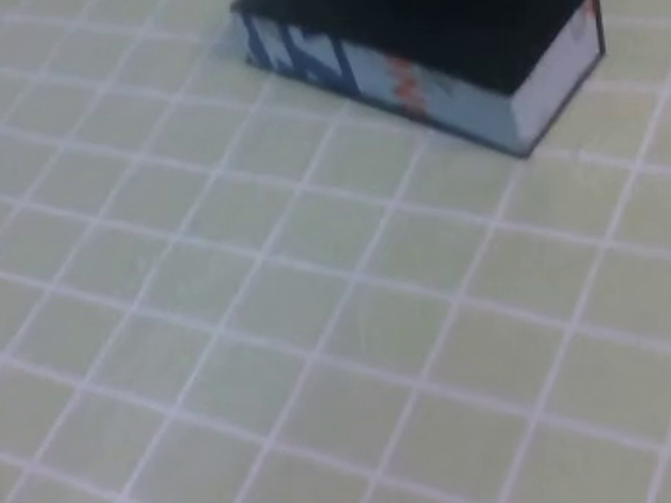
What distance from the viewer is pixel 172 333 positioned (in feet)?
1.603

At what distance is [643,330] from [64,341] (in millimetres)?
250

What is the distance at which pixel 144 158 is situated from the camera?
0.561 metres

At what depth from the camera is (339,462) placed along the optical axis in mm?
425

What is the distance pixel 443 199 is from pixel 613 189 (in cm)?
7.2

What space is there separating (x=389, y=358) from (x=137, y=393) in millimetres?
109

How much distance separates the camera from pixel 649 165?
1.527 feet

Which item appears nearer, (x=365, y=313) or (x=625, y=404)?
(x=625, y=404)

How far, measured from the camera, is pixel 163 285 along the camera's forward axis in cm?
50.7

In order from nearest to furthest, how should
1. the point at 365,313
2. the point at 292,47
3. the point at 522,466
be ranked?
the point at 522,466
the point at 365,313
the point at 292,47

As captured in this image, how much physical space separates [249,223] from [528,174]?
12.6 centimetres

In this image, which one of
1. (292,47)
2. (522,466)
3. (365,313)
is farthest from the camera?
(292,47)

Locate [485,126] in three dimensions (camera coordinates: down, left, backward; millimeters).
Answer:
(-54, -65, -489)

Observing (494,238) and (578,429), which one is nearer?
(578,429)

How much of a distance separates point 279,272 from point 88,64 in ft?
0.662

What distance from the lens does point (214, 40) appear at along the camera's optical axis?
0.599m

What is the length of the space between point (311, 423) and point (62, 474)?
0.348ft

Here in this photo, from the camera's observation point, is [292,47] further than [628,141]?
Yes

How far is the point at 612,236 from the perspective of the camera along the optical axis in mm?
450

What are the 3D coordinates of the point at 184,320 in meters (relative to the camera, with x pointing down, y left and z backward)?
(0.030, 0.065, -0.491)

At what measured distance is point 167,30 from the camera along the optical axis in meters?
0.616

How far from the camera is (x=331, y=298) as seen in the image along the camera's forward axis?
0.473 m

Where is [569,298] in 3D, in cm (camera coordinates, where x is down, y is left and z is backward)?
(1.8, -9.1, -43.9)
